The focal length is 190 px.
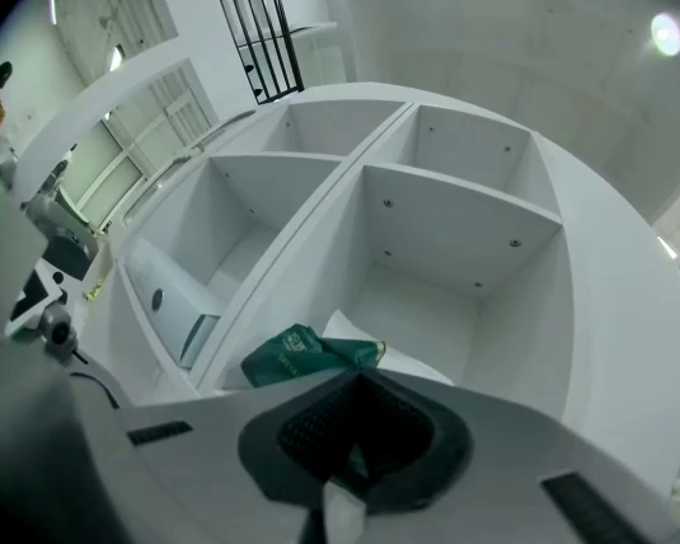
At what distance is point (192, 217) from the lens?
1.376 ft

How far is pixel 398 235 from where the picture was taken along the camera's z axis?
312 mm

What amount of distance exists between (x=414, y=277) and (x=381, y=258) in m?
0.083

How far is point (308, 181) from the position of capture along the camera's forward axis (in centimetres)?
31.3

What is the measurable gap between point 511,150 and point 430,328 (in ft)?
1.454

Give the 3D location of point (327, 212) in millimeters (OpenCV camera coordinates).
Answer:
(-14, -64, 203)

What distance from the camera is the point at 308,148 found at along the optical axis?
2.044 ft

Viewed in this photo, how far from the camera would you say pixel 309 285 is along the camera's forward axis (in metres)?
0.221

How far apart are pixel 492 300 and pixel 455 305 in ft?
0.250

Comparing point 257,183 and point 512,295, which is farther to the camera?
point 257,183

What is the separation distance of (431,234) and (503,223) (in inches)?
4.13

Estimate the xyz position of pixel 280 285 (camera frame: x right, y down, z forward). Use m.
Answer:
(-0.056, 0.012, 0.176)

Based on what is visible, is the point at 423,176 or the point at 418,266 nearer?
the point at 423,176

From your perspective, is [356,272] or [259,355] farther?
[356,272]

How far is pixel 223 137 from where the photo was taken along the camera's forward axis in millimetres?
421

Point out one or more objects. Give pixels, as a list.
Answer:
- pack [294, 353]

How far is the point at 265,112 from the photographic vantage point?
0.471m

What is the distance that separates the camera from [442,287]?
367mm
